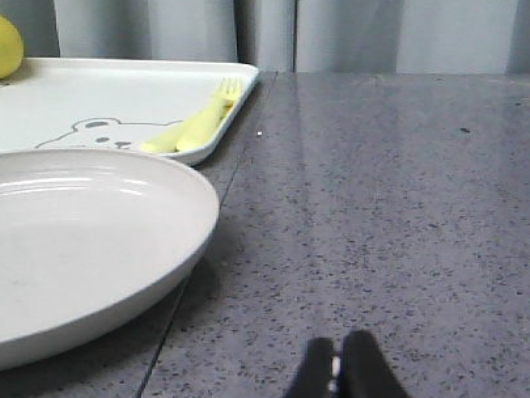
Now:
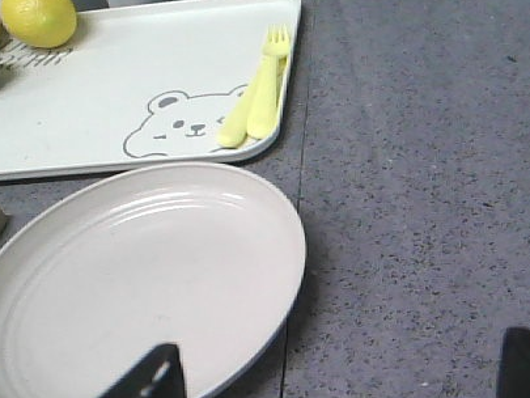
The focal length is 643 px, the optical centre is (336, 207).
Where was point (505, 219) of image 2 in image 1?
[453, 238]
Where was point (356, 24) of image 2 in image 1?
[311, 96]
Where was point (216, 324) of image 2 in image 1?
[87, 296]
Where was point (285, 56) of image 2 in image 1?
[232, 103]
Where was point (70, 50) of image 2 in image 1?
[6, 84]
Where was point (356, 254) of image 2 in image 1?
[277, 252]
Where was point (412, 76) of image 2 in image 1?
[363, 132]
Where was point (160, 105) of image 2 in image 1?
[87, 126]
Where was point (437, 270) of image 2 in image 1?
[371, 272]
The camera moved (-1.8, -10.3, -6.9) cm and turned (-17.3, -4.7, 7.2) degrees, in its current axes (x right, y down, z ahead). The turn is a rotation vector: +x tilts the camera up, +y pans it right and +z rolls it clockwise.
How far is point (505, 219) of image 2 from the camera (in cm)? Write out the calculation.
Match in image 1: (453, 238)
Lens distortion: small
Corrected for the turn = (453, 238) rotated by (17.3, 4.7, -7.2) degrees = (504, 20)
Shift in y = 20 - 219 = -199 px
Pixels from centre = 20 - 207 = -187 px
Depth = (focal length · move down - pixels from centre · move ahead) / shift = (643 · (-10.3) - (-187) · (-6.9)) / (-199) = (-6622.9 - 1290.3) / (-199) = -7913.2 / (-199) = 39.8 cm
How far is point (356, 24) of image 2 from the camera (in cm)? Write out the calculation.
Match in image 1: (311, 96)
Lens distortion: small
Corrected for the turn = (311, 96) rotated by (17.3, 4.7, -7.2) degrees = (336, -120)
Shift in y = -120 - 24 = -144 px
Pixels from centre = -120 - 207 = -327 px
Depth = (focal length · move down - pixels from centre · move ahead) / shift = (643 · (-10.3) - (-327) · (-6.9)) / (-144) = (-6622.9 - 2256.3) / (-144) = -8879.2 / (-144) = 61.7 cm
